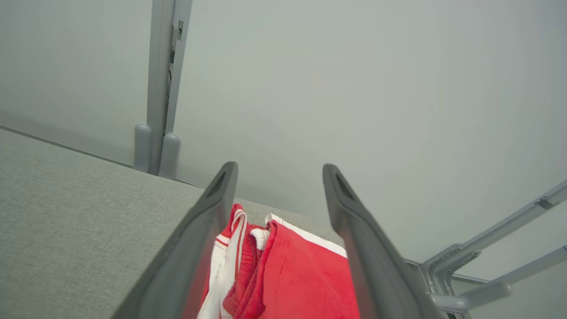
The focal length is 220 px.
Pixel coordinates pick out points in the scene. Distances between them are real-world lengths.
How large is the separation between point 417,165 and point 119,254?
67.0 centimetres

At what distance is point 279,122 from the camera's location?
1.711 feet

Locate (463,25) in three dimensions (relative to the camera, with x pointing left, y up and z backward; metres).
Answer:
(-0.340, 0.246, -0.394)

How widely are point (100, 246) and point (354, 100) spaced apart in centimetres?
49.0

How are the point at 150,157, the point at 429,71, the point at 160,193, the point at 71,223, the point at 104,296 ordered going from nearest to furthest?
the point at 104,296 → the point at 71,223 → the point at 160,193 → the point at 429,71 → the point at 150,157

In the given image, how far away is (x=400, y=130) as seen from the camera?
538mm

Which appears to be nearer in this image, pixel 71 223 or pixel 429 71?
pixel 71 223

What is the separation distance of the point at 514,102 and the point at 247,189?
0.71 meters

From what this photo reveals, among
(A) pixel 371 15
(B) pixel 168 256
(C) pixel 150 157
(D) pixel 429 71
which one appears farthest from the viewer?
(C) pixel 150 157

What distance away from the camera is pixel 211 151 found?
57.5cm

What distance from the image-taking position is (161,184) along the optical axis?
0.30 m

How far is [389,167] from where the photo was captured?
0.61 meters

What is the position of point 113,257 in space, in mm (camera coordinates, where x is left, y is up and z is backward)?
(163, -98, -202)

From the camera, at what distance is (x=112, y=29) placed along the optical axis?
1.306ft

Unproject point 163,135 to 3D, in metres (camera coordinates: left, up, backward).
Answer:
(0.302, 0.051, -0.547)

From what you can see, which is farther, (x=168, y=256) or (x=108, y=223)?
(x=108, y=223)

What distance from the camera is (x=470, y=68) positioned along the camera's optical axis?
0.44 metres

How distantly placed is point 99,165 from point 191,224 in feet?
0.97

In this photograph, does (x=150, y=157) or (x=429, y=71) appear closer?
(x=429, y=71)

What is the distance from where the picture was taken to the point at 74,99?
1.570 ft

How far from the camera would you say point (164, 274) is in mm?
56

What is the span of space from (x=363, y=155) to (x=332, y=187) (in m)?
0.53

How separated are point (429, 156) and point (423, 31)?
0.32 metres
